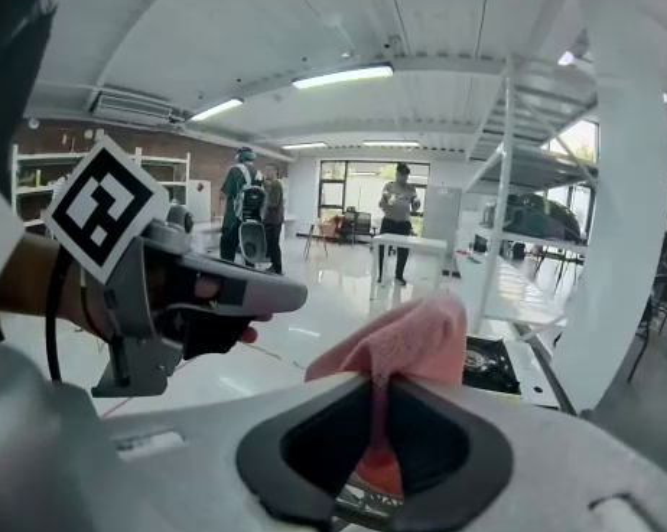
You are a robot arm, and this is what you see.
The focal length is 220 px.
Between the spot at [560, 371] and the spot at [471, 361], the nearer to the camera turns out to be the spot at [471, 361].
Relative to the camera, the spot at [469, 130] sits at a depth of 310.5 cm.
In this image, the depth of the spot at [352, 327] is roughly 202.2 cm.
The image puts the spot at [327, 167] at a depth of 497.3 cm.
